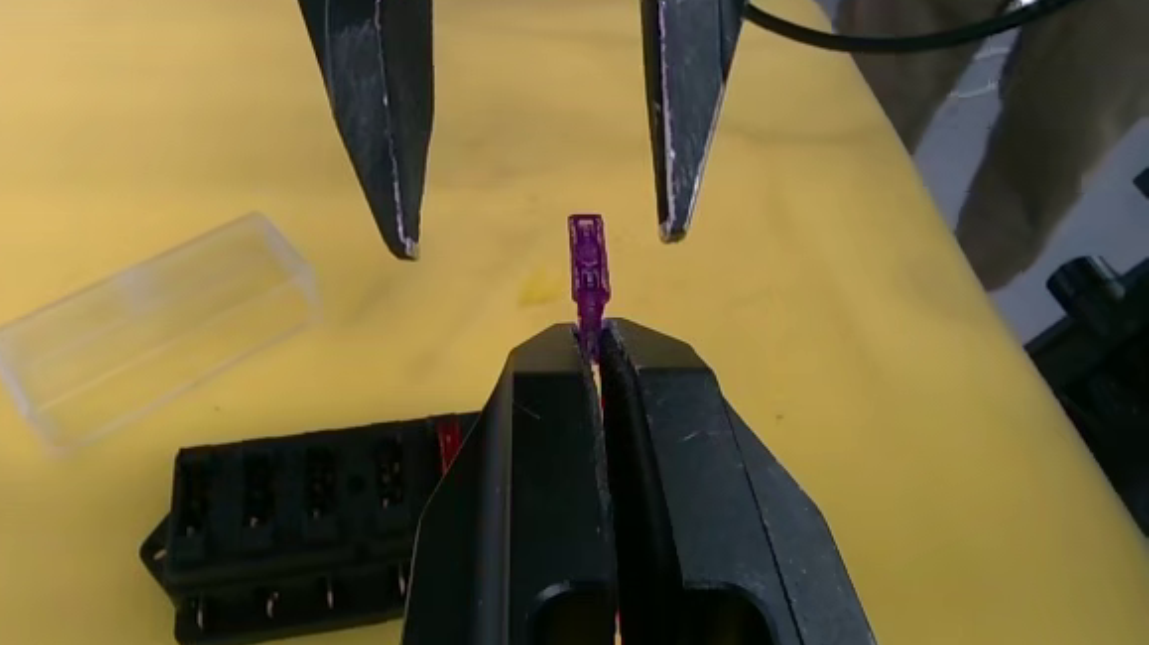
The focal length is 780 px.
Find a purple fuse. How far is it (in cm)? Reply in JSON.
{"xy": [588, 262], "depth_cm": 9.4}
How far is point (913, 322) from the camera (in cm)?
27.3
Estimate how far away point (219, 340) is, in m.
0.251
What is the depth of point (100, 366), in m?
0.241
